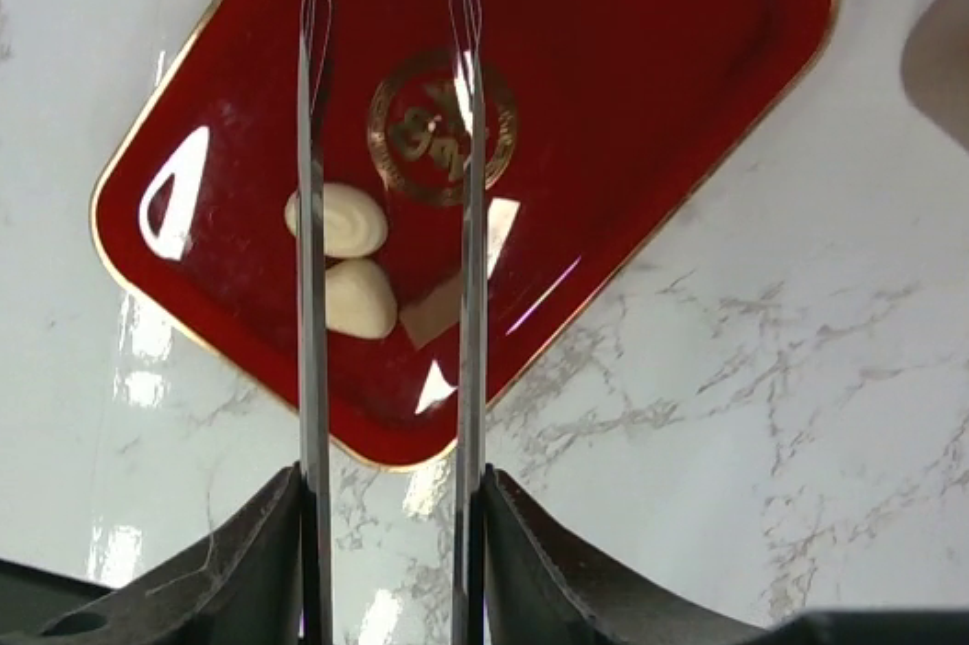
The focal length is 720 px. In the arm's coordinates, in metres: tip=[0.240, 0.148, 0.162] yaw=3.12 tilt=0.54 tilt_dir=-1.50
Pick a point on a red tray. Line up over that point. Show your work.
Red tray: at (635, 56)
Where the gripper would land: (412, 330)
Gap right in the image ≈ 0.079 m
Gap up in the image ≈ 0.098 m
Image right, in the arm's axes = (cos(yaw), sin(yaw)) = (cos(3.12), sin(3.12)) = (-1.000, 0.022)
Image up, in the arm's axes = (-sin(yaw), cos(yaw)) = (-0.022, -1.000)
Move = gap right × image right + gap up × image up = 0.079 × (-1.000, 0.022) + 0.098 × (-0.022, -1.000) = (-0.081, -0.096) m
New position = tip + move = (0.240, 0.148) + (-0.081, -0.096) = (0.159, 0.052) m
Distance to move = √((-0.081)² + (-0.096)²) = 0.126 m
Lined up to begin with (within 0.02 m)? 0.126 ≥ 0.02, so no
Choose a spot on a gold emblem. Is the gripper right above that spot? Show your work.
Gold emblem: at (418, 142)
Where the gripper would land: (412, 330)
Gap right in the image ≈ 0.002 m
Gap up in the image ≈ 0.068 m
Image right, in the arm's axes = (cos(yaw), sin(yaw)) = (cos(3.12), sin(3.12)) = (-1.000, 0.022)
Image up, in the arm's axes = (-sin(yaw), cos(yaw)) = (-0.022, -1.000)
Move = gap right × image right + gap up × image up = 0.002 × (-1.000, 0.022) + 0.068 × (-0.022, -1.000) = (-0.003, -0.068) m
New position = tip + move = (0.240, 0.148) + (-0.003, -0.068) = (0.237, 0.080) m
Distance to move = √((-0.003)² + (-0.068)²) = 0.068 m
Lined up (within 0.02 m)? 0.068 ≥ 0.02, so no
